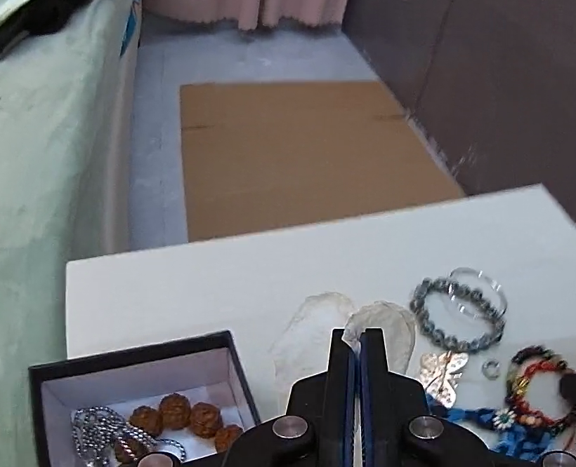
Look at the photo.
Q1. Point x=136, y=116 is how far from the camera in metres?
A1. around 1.141 meters

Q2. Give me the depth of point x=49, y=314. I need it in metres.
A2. around 0.260 meters

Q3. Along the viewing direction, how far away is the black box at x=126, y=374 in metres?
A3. around 0.191 meters

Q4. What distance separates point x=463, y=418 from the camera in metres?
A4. around 0.230 meters

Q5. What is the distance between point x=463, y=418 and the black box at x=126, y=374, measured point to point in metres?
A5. around 0.192 meters

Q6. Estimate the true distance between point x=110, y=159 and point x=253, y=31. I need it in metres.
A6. around 1.195 meters

